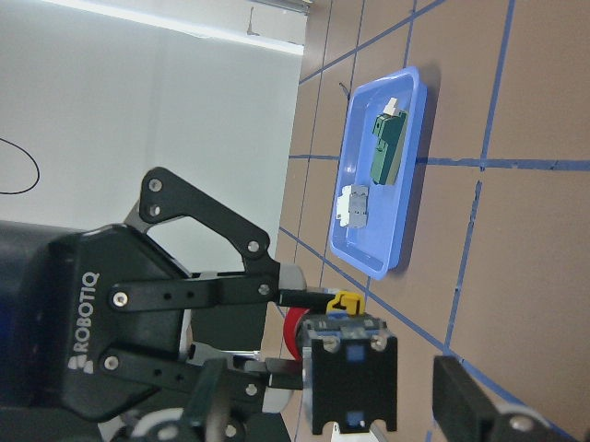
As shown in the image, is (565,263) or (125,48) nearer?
(565,263)

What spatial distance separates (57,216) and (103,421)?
1.972 metres

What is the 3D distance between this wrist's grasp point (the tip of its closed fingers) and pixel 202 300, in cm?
6.0

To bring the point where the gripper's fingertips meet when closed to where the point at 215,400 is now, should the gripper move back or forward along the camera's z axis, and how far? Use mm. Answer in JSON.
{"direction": "back", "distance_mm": 37}

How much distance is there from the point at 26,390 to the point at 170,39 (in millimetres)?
1967

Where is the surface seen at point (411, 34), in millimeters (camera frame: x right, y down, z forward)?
(191, -312, 715)

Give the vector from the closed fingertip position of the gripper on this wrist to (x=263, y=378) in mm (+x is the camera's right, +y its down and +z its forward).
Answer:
(-27, 12, 30)

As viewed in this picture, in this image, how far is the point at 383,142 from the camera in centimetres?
69.6

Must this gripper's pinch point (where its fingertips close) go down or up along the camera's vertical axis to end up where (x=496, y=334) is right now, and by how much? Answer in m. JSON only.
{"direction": "down", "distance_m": 0.066}

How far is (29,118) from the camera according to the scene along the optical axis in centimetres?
179.0

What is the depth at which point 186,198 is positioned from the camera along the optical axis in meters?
0.185

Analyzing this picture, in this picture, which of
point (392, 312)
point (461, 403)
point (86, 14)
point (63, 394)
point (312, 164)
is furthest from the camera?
point (86, 14)

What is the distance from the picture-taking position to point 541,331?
411mm

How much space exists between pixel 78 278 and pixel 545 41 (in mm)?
486

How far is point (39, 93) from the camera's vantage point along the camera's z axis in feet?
5.849

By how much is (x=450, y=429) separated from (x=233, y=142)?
1992 mm

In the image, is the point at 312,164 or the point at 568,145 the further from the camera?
the point at 312,164

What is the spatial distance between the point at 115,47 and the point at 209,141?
1.799ft

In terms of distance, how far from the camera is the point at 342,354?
0.147 metres

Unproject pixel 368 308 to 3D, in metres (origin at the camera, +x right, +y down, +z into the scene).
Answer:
(0.126, 0.155, 0.756)

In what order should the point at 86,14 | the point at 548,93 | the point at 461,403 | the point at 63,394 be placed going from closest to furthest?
the point at 461,403
the point at 63,394
the point at 548,93
the point at 86,14

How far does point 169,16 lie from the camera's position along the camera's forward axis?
1.850 metres

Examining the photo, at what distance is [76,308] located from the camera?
17.3 cm

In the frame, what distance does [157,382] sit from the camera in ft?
0.575

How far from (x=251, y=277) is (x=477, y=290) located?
1.286 feet

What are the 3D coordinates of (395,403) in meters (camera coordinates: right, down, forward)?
(0.034, 0.064, 0.150)

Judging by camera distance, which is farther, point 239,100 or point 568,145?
point 239,100
